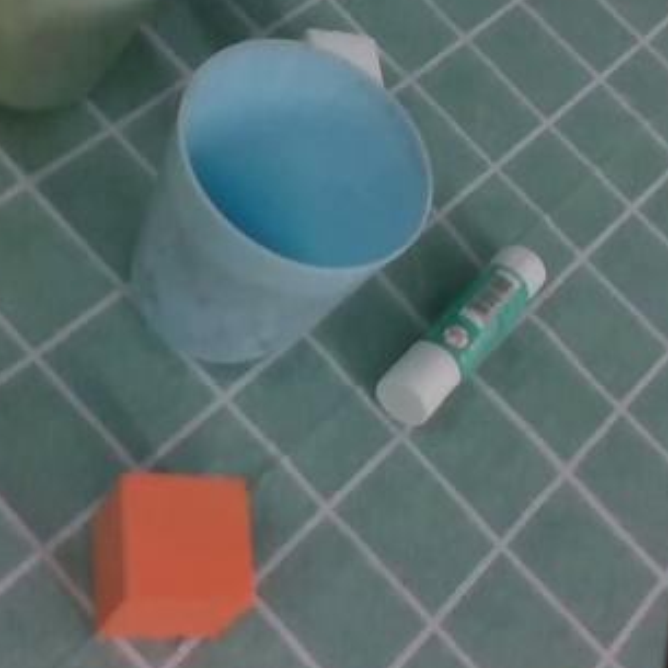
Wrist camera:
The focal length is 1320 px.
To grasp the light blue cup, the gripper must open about 7.2 cm.
